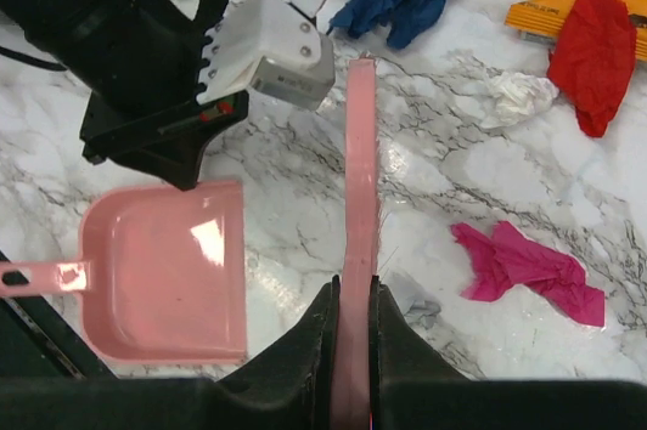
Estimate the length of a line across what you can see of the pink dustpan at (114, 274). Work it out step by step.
Actual span ≈ 13.7 cm
Edge pixels: (113, 191), (116, 360)
Apparent span = √((116 − 113)² + (360 − 191)²) = 169 px
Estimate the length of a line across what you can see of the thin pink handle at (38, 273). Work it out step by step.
Actual span ≈ 2.5 cm
Edge pixels: (38, 262), (38, 294)
Apparent span = 294 − 262 = 32 px
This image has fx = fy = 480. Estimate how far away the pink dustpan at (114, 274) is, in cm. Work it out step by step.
Distance = focal length × actual span / apparent span = 480 × 13.7 / 169 = 38.9 cm
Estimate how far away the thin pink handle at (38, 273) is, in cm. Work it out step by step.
Distance = focal length × actual span / apparent span = 480 × 2.5 / 32 = 37.5 cm
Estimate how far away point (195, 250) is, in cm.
38.9
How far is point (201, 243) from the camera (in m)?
0.388
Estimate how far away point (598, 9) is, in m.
0.313
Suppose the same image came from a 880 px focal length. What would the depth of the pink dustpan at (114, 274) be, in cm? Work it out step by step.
Distance = focal length × actual span / apparent span = 880 × 13.7 / 169 = 71.3 cm
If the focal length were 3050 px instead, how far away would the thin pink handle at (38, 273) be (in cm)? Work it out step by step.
Distance = focal length × actual span / apparent span = 3050 × 2.5 / 32 = 238.3 cm
